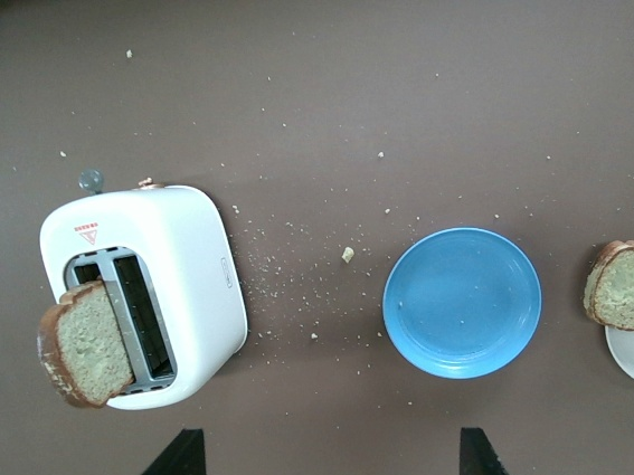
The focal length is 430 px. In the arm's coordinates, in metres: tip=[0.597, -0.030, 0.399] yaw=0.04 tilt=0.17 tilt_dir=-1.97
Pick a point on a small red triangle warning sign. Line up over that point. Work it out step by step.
Small red triangle warning sign: pixel (87, 237)
Spot straight below the gripper: (375, 246)
Offset right in the picture ≈ -0.265 m
Offset up in the picture ≈ 0.042 m
Picture right, in the arm's axes = (cos(yaw), sin(yaw)) = (cos(0.04), sin(0.04)) = (0.999, 0.040)
Picture up, in the arm's axes = (-sin(yaw), cos(yaw)) = (-0.040, 0.999)
Move = offset right × picture right + offset up × picture up = -0.265 × (0.999, 0.040) + 0.042 × (-0.040, 0.999) = (-0.266, 0.031) m
New position = tip + move = (0.597, -0.030) + (-0.266, 0.031) = (0.331, 0.001) m
Distance to move = √((-0.266)² + 0.031²) = 0.268 m
Already lined up (within 0.02 m)? 0.268 ≥ 0.02, so no
